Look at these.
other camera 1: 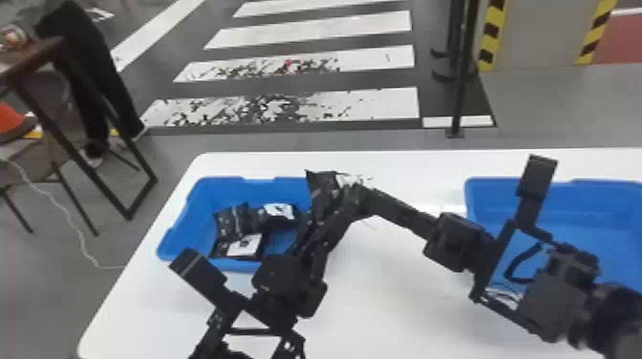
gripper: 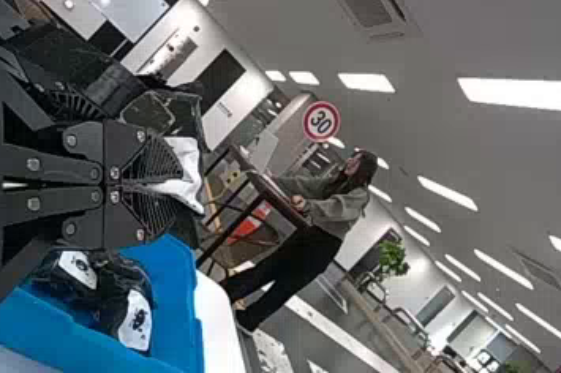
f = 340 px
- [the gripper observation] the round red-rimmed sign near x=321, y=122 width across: 1.5 feet
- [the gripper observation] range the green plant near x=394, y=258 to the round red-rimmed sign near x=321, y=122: 12.3 feet
